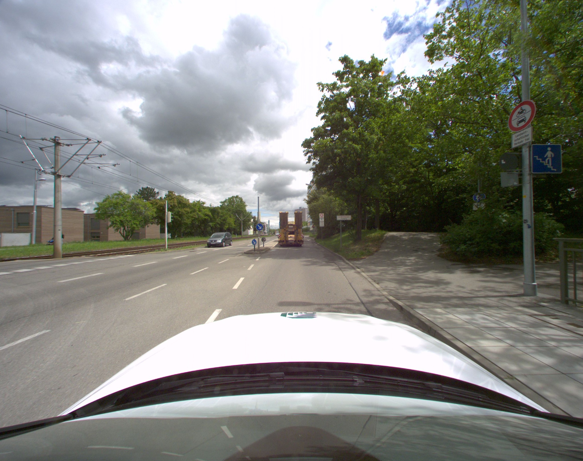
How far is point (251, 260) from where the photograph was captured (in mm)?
11744

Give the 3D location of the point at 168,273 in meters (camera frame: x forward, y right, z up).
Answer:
(8.24, -4.79, -1.66)

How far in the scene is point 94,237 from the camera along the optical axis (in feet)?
146

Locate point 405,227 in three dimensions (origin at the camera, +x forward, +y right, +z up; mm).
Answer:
(31640, 16010, 239)

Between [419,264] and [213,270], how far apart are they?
8.48m

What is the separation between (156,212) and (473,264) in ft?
128

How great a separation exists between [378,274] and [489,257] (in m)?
4.77

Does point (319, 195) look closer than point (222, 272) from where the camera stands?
No

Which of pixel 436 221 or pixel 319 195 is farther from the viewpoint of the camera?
pixel 319 195

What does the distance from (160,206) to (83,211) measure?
17602mm

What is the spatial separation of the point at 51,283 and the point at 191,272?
4009mm

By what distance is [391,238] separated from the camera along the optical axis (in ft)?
50.0

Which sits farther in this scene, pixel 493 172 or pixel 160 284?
pixel 493 172

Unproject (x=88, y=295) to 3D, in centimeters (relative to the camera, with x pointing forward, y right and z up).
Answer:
(550, -523, -165)

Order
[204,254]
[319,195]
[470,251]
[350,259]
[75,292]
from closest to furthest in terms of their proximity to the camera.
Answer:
[75,292]
[470,251]
[350,259]
[204,254]
[319,195]

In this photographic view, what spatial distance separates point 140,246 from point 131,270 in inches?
785

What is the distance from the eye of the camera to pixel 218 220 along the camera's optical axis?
194ft

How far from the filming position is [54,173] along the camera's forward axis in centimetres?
1336

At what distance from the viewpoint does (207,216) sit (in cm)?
4817

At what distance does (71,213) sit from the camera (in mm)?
36904

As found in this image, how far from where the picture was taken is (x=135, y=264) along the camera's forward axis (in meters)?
10.7

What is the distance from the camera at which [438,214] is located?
21.8 m

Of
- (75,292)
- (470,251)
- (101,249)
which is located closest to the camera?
(75,292)
